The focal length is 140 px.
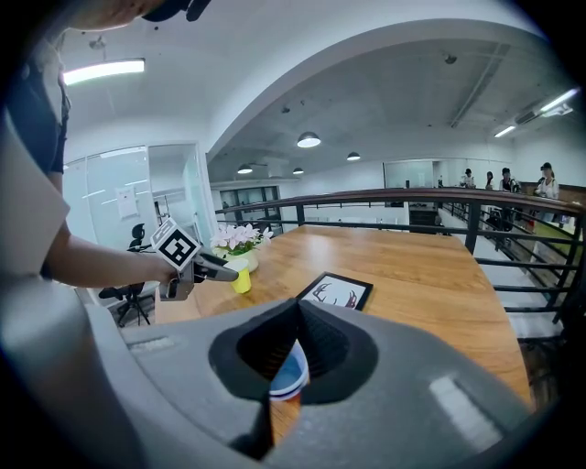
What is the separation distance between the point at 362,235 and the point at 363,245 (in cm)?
13.8

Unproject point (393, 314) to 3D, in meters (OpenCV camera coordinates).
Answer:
(0.206, 0.177, 0.232)

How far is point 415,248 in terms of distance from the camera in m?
0.47

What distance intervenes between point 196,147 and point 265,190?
3.96 metres

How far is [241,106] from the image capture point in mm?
1299

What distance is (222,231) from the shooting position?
17.88 inches

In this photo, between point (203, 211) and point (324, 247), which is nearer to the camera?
point (324, 247)

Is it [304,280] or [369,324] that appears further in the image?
[304,280]

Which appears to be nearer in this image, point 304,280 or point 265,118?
point 304,280

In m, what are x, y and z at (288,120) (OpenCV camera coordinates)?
(-0.189, -3.012, 3.190)

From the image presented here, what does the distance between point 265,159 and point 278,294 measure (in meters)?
5.62

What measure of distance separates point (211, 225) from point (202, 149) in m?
1.50

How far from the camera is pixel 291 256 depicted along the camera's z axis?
581mm

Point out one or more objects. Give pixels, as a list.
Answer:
- strip light [103,69]

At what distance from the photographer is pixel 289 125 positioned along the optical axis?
11.185 feet

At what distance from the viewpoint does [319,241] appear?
0.72 meters

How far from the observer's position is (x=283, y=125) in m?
3.41

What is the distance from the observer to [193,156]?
2210mm
